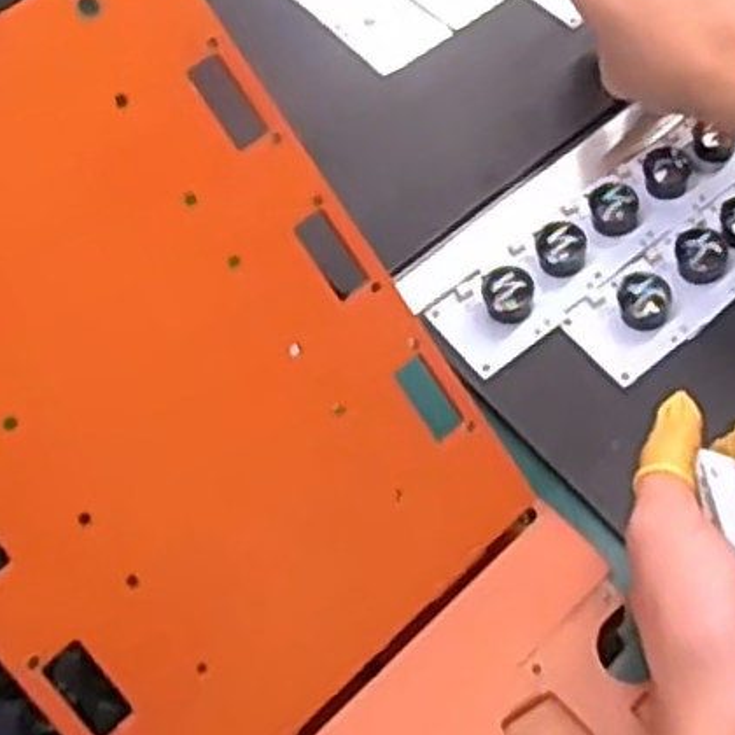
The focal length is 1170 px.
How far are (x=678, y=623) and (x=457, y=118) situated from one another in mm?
309

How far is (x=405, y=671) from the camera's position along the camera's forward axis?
41.4 cm

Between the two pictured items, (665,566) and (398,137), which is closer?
(665,566)

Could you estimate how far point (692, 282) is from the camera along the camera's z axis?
50.5 cm

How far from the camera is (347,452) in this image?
398 mm

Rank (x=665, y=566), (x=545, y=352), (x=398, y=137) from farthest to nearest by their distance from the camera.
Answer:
(x=398, y=137) → (x=545, y=352) → (x=665, y=566)

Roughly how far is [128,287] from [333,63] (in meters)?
0.278

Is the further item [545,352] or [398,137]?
[398,137]

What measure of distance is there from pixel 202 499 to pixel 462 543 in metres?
0.093

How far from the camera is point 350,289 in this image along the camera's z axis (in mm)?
392

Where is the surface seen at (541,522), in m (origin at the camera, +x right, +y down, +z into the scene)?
(0.064, 0.055, 0.434)

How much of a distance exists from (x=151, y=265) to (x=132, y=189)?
2.4 centimetres

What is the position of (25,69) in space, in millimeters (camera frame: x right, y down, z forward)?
(-100, -88, 347)

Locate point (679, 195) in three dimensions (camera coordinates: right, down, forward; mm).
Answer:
(146, -80, 532)

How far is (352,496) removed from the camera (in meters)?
0.400

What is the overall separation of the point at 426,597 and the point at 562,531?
57 millimetres

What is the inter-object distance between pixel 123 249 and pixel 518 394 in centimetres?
19.6

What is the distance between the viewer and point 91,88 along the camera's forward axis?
0.355m

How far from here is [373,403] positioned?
40.0 centimetres

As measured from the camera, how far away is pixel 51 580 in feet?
1.201

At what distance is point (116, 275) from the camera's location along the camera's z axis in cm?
36.7

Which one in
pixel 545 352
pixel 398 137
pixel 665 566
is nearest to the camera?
pixel 665 566
